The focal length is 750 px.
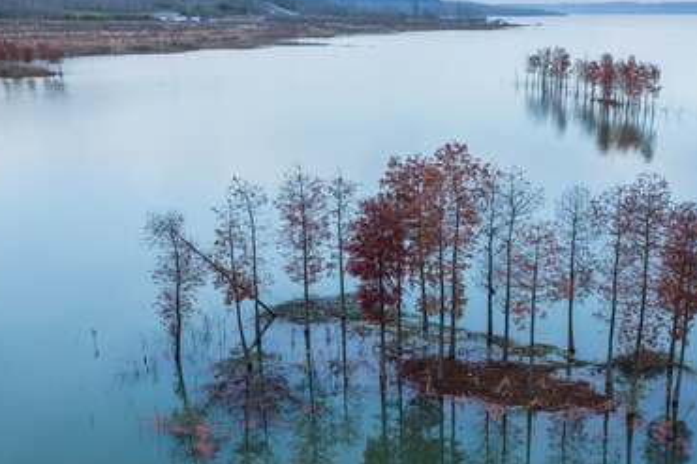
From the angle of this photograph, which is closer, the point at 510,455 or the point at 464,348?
the point at 510,455

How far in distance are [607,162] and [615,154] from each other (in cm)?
438

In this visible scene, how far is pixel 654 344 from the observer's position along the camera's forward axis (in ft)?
101

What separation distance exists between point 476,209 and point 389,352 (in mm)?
7978

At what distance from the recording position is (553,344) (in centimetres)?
3494

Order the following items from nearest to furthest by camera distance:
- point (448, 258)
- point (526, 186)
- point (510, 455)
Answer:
point (510, 455) → point (448, 258) → point (526, 186)

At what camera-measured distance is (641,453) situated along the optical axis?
26780 mm

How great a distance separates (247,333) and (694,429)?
69.7 feet

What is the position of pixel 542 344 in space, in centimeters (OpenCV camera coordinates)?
(926, 543, 3489)

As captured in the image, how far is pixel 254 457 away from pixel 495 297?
16.5 meters

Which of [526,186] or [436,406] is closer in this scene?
[436,406]

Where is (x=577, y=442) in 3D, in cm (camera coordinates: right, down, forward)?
(881, 813, 2782)

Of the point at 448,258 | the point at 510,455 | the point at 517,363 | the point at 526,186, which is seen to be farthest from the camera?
the point at 526,186

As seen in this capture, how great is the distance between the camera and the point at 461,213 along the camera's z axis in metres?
33.4

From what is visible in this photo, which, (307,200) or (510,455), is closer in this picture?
(510,455)

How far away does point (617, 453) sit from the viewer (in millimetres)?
27044

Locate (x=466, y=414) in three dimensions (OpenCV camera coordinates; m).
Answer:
(4.87, 7.52, 30.27)

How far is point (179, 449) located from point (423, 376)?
1040 cm

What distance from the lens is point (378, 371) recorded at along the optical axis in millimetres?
33948

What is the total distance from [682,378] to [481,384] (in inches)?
352

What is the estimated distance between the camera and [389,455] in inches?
1127

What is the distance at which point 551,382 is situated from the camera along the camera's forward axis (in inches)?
1226

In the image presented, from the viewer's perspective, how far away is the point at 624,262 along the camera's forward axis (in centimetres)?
3201
